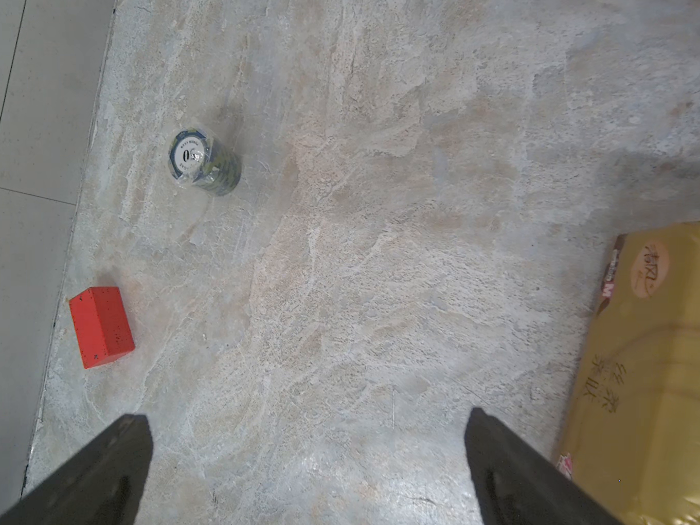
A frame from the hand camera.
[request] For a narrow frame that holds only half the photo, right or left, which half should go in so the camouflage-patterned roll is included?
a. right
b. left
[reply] b.
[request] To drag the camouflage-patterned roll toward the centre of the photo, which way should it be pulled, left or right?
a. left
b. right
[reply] b.
